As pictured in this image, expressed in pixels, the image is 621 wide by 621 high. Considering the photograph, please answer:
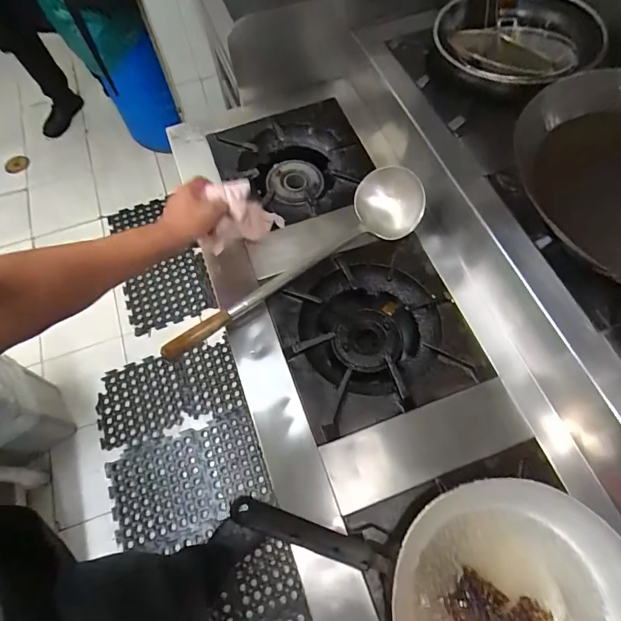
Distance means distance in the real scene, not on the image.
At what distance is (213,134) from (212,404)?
891 millimetres

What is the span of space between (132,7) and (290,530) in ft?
4.593

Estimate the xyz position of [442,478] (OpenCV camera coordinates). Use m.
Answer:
(0.186, 0.237, 0.568)

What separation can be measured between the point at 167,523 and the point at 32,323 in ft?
3.402

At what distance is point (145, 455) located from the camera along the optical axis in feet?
4.299

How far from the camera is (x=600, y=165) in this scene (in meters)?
0.626

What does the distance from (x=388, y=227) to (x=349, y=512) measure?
47.3 cm

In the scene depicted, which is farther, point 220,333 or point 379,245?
point 220,333

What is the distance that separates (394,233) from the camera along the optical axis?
0.726m

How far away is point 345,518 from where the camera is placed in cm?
54.9

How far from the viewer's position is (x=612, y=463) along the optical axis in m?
0.619

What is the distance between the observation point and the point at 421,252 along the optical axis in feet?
2.344

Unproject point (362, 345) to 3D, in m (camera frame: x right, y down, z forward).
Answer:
(0.093, 0.063, 0.718)

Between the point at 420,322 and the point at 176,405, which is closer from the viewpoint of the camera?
the point at 420,322

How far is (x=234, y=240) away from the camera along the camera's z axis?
2.380 ft

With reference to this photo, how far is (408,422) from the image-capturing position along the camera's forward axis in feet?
1.982

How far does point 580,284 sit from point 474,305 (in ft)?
0.651

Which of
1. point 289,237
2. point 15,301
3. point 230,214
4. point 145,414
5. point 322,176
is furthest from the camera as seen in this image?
point 145,414

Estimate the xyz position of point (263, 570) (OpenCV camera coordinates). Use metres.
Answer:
(-0.137, 0.763, 1.180)

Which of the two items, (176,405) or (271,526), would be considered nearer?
(271,526)

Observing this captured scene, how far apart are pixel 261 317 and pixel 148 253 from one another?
0.225 meters

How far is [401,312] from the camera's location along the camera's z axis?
848mm

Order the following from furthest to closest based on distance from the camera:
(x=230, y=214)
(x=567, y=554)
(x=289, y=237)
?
(x=289, y=237), (x=230, y=214), (x=567, y=554)
